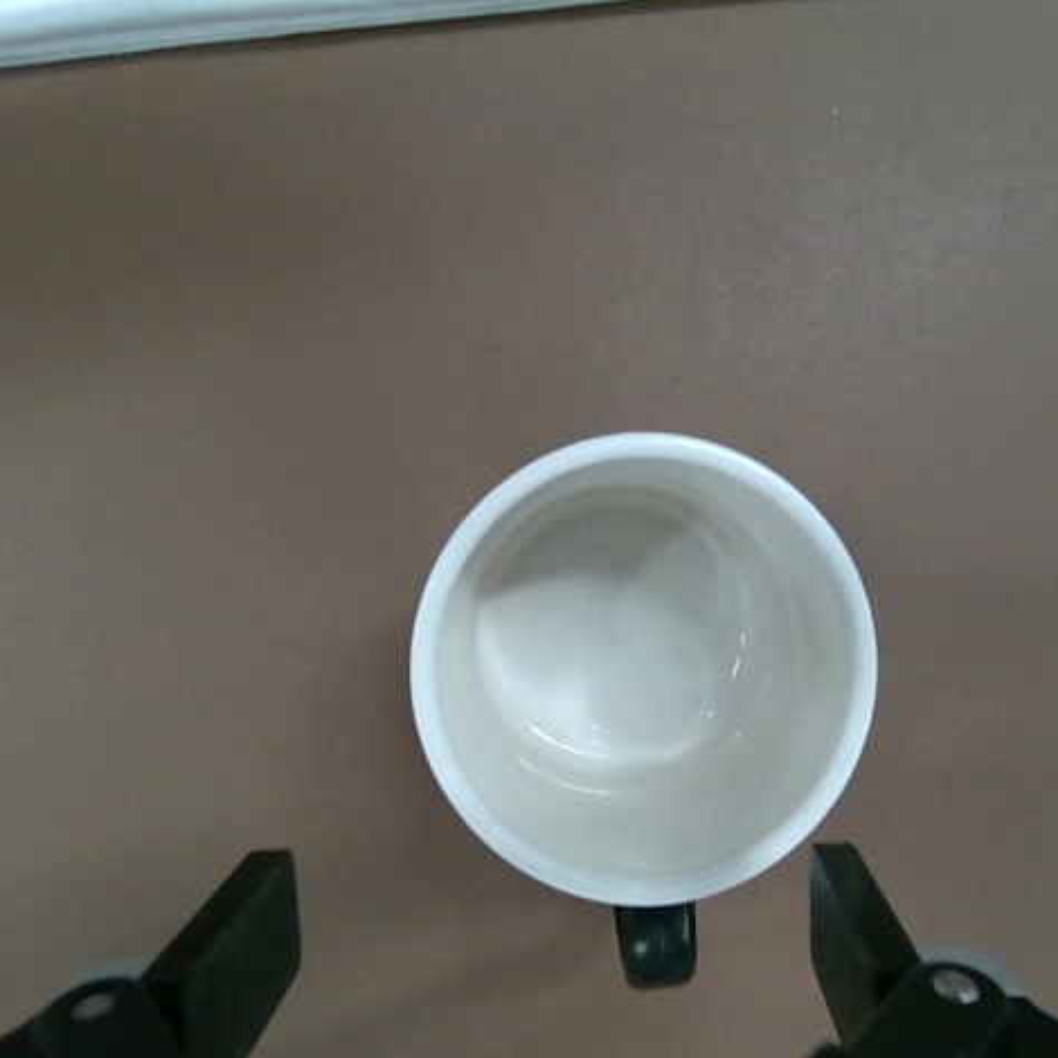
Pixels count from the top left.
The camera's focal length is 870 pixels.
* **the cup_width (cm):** 8.8
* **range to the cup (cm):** 24.7
